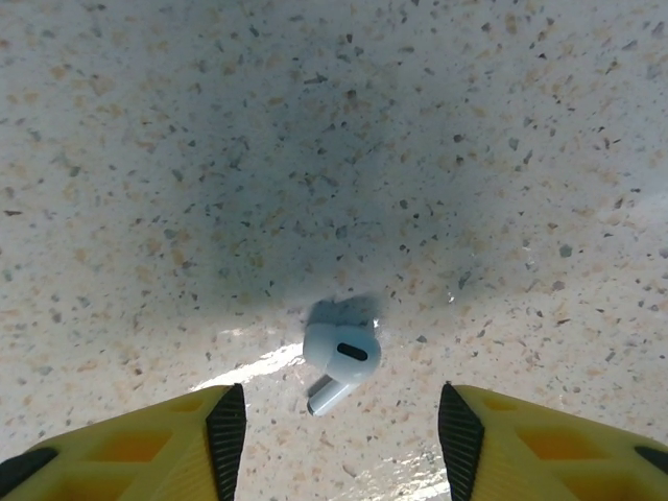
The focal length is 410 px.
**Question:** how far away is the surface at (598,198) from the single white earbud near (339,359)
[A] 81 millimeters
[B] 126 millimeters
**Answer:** [A] 81 millimeters

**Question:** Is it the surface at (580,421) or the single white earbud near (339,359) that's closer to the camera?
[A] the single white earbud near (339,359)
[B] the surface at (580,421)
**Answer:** [B] the surface at (580,421)

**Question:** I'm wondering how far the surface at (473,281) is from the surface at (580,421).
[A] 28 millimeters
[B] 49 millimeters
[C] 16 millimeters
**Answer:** [B] 49 millimeters

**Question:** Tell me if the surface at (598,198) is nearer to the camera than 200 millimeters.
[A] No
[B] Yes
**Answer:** [B] Yes

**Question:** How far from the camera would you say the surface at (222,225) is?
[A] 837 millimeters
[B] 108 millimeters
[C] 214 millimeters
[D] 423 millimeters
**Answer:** [B] 108 millimeters

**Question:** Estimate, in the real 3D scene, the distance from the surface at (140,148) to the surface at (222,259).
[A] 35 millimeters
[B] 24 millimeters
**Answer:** [A] 35 millimeters

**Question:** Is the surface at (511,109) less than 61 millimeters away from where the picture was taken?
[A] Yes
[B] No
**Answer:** [B] No

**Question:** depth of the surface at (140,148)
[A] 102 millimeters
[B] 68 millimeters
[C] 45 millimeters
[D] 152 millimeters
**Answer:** [A] 102 millimeters

